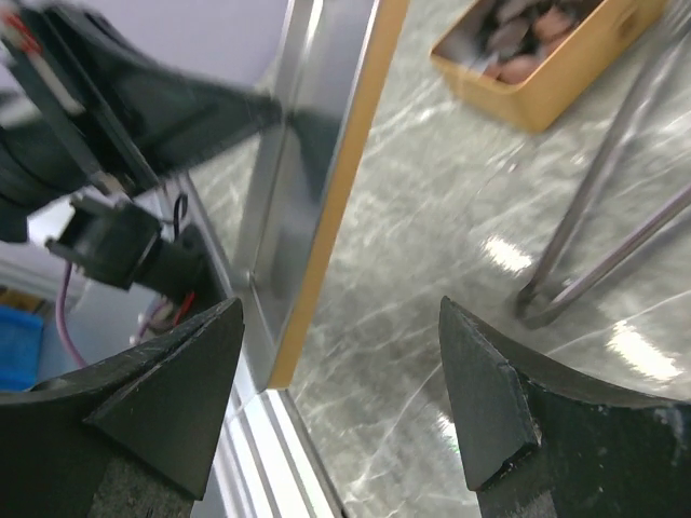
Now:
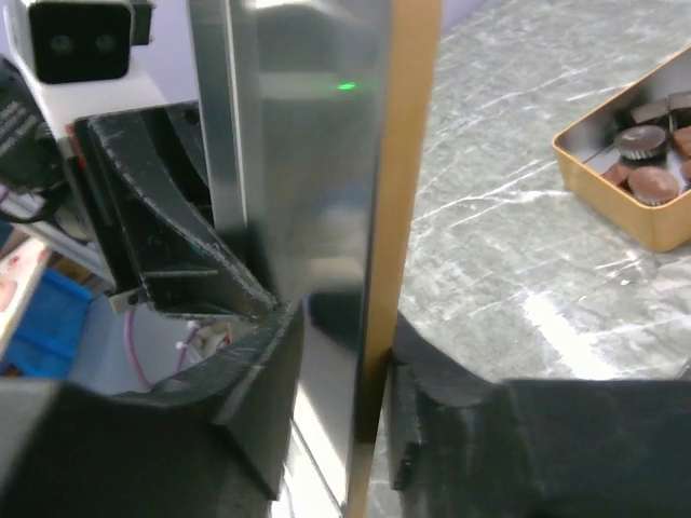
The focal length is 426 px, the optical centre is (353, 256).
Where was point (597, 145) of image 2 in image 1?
[475, 52]
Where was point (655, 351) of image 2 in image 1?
[543, 219]
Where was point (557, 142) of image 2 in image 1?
[435, 52]
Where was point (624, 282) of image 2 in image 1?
[512, 167]
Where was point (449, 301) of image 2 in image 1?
[367, 228]
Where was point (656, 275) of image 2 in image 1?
[537, 154]
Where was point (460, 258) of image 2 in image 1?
[372, 187]
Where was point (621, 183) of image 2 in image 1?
[496, 79]
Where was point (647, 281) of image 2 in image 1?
[530, 160]
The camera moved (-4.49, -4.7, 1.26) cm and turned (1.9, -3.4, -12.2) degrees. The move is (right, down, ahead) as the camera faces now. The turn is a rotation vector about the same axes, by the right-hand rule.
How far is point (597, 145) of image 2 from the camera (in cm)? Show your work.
Same point in image 1: (475, 52)
Lens distortion: small
With the camera's turn undone = (475, 52) rotated by (-1.9, 3.4, 12.2) degrees = (540, 98)
Disparity in x = 540 - 597 = -57 px
Pixels from centre = 540 - 353 = 187 px
Depth = (focal length * move right - pixels from centre * move ahead) / disparity = (426 * (-4.49) - 187 * 1.26) / (-57) = (-1912.74 - 235.62) / (-57) = -2148.36 / (-57) = 37.7 cm
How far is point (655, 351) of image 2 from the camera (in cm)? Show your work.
Same point in image 1: (543, 219)
Lens distortion: small
With the camera's turn undone = (543, 219) rotated by (-1.9, 3.4, 12.2) degrees = (576, 277)
Disparity in x = 576 - 655 = -79 px
Pixels from centre = 576 - 353 = 223 px
Depth = (focal length * move right - pixels from centre * move ahead) / disparity = (426 * (-4.49) - 223 * 1.26) / (-79) = (-1912.74 - 280.98) / (-79) = -2193.72 / (-79) = 27.8 cm
